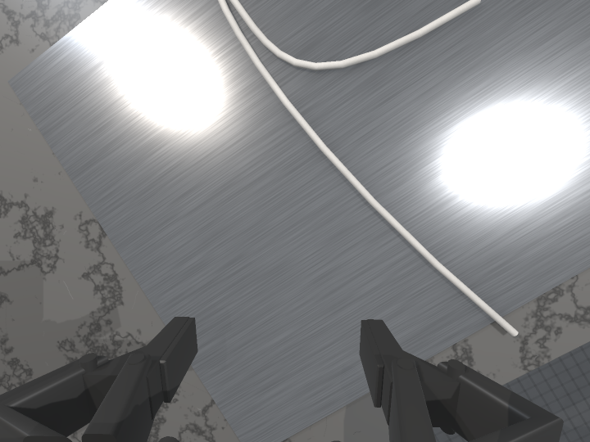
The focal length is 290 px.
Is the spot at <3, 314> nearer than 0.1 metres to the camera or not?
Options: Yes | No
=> No
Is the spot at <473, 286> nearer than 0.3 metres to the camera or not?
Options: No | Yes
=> Yes
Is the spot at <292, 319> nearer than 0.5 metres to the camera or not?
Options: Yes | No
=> Yes
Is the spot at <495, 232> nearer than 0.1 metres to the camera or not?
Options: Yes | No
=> No
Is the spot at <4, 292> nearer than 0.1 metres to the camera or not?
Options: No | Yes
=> No
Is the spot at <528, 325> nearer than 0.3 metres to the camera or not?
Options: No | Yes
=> Yes
